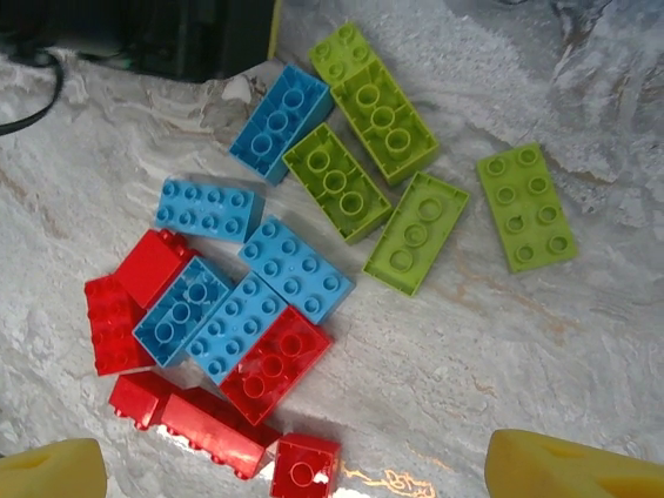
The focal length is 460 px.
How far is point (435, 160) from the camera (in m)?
0.26
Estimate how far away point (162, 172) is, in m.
0.32
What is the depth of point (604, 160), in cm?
23.7
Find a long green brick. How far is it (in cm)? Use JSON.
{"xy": [537, 237], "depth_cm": 23.4}
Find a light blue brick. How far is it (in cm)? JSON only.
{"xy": [296, 105], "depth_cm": 27.5}
